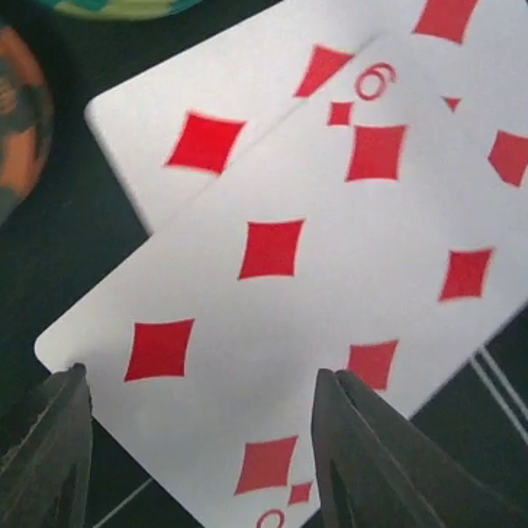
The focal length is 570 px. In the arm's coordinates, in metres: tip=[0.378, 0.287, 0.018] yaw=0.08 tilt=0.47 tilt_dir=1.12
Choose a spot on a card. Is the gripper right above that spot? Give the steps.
Card: pixel (348, 247)
Spot straight below the gripper: (196, 388)
Gap right in the image ≈ 0.029 m
Gap up in the image ≈ 0.024 m
Image right, in the arm's axes = (cos(yaw), sin(yaw)) = (cos(0.08), sin(0.08)) = (0.997, 0.080)
Image up, in the arm's axes = (-sin(yaw), cos(yaw)) = (-0.080, 0.997)
Move = gap right × image right + gap up × image up = 0.029 × (0.997, 0.080) + 0.024 × (-0.080, 0.997) = (0.027, 0.026) m
Target = tip + move = (0.378, 0.287) + (0.027, 0.026) = (0.405, 0.313) m
Distance to move = √(0.027² + 0.026²) = 0.037 m
Lined up (within 0.02 m)? 0.037 ≥ 0.02, so no
